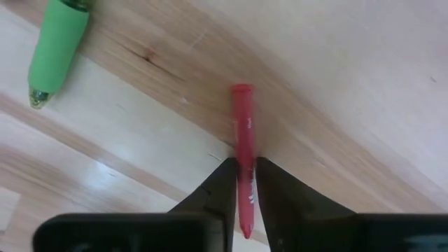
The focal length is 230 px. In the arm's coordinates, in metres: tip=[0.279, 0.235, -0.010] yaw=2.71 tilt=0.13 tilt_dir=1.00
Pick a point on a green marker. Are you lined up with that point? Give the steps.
Green marker: at (60, 31)
Going straight down, the gripper lands at: (246, 166)
Error right in the image ≈ -0.067 m
Error up in the image ≈ 0.060 m
Image right, in the arm's axes = (cos(yaw), sin(yaw)) = (cos(2.71), sin(2.71)) = (-0.908, 0.418)
Image up, in the arm's axes = (-sin(yaw), cos(yaw)) = (-0.418, -0.908)
Move = error right × image right + error up × image up = -0.067 × (-0.908, 0.418) + 0.060 × (-0.418, -0.908) = (0.036, -0.082) m
Target = tip + move = (0.279, 0.235) + (0.036, -0.082) = (0.315, 0.153) m
Length of the move = √(0.036² + (-0.082)²) = 0.090 m
Lined up (within 0.02 m)? 0.090 ≥ 0.02, so no
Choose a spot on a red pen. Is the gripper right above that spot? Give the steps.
Red pen: at (243, 184)
Going straight down, the gripper lands at: (246, 166)
Error right in the image ≈ -0.002 m
Error up in the image ≈ -0.008 m
Image right, in the arm's axes = (cos(yaw), sin(yaw)) = (cos(2.71), sin(2.71)) = (-0.908, 0.418)
Image up, in the arm's axes = (-sin(yaw), cos(yaw)) = (-0.418, -0.908)
Move = error right × image right + error up × image up = -0.002 × (-0.908, 0.418) + (-0.008) × (-0.418, -0.908) = (0.005, 0.006) m
Target = tip + move = (0.279, 0.235) + (0.005, 0.006) = (0.284, 0.241) m
Length of the move = √(0.005² + 0.006²) = 0.008 m
Lined up (within 0.02 m)? 0.008 < 0.02, so yes
